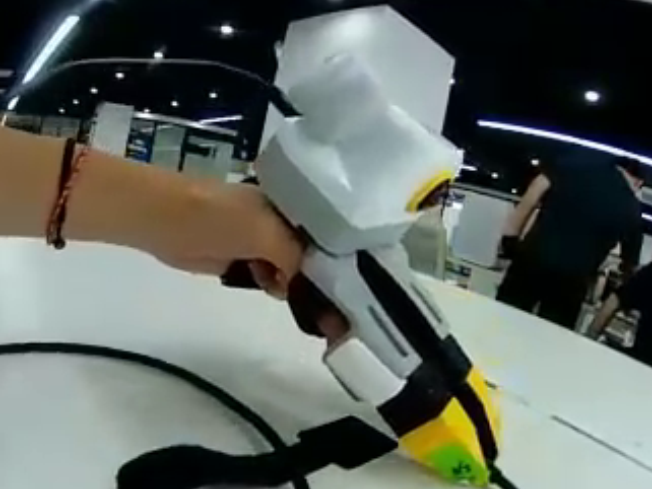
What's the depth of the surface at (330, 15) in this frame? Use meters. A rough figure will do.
Depth: 3.0 m.

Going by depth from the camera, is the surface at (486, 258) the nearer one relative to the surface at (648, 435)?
no

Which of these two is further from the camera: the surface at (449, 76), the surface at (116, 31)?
The surface at (116, 31) is farther.

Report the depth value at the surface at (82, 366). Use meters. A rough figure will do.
0.2 m, roughly.

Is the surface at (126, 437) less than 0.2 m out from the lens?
yes

